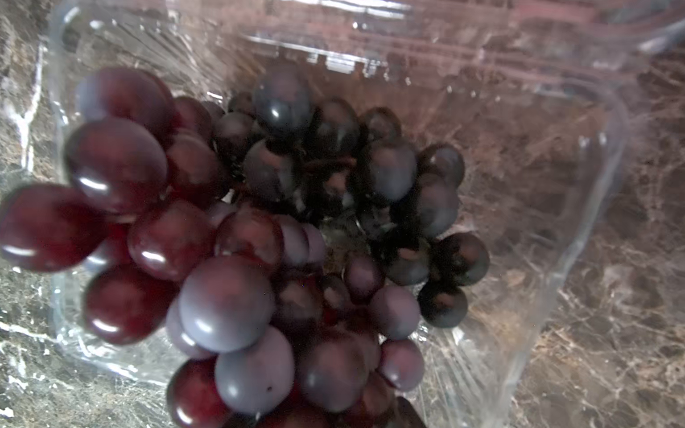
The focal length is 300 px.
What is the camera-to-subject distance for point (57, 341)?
192mm

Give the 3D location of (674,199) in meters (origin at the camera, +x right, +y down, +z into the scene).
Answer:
(0.127, -0.004, 0.128)

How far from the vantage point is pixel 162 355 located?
178mm

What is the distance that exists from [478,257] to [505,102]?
6.4cm

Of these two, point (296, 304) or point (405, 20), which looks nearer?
point (296, 304)

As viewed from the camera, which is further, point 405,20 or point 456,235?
point 405,20

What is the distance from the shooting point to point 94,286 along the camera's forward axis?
0.071 metres

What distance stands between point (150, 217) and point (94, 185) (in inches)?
0.50

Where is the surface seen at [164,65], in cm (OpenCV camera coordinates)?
(-9.0, -6.9, 15.1)

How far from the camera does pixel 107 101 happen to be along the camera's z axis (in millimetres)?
75

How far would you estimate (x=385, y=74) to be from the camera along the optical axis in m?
0.136

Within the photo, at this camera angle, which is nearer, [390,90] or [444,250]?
[444,250]

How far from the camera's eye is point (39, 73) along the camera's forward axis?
0.533 ft

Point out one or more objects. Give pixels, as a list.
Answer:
- clear box (566, 198)

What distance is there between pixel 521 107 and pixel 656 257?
0.079 meters

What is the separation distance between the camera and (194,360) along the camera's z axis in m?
0.075

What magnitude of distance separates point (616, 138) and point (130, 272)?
17.4cm

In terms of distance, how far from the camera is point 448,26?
0.130 m
